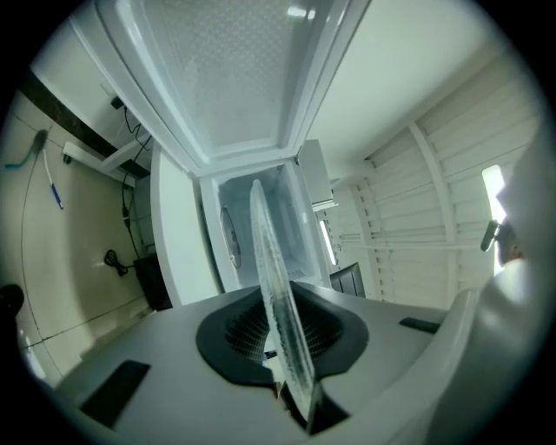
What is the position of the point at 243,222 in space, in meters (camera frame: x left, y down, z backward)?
(0.139, 0.003, -0.497)

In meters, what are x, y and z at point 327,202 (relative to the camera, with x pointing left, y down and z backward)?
(-0.380, -0.151, -0.988)

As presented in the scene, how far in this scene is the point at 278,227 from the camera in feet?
1.610

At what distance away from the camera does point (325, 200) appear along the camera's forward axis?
982 millimetres

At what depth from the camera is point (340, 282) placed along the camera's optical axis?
3.595 ft

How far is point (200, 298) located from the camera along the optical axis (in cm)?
18.2

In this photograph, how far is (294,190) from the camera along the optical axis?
0.309m

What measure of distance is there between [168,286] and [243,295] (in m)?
0.135

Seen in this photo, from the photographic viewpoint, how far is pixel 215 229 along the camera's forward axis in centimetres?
25.5

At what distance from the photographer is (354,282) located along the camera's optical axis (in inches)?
44.09

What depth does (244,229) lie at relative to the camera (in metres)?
0.491

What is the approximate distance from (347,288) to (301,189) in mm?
1212

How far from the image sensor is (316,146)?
951 mm

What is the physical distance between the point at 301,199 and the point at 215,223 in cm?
20.0

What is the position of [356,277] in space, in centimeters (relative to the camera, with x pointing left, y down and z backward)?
(-76.4, 55.2, -113.3)
